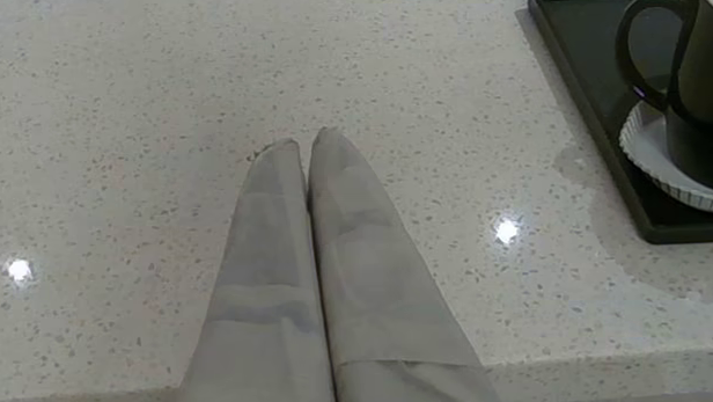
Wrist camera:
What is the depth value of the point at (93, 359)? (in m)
roughly 0.357m
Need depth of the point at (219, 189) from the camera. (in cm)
roughly 44.3cm
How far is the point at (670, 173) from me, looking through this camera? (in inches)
roughly 16.5in
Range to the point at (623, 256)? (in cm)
roughly 40.9cm
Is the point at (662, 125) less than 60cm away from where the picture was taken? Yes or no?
yes
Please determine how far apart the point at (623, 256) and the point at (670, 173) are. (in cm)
roughly 5.1cm
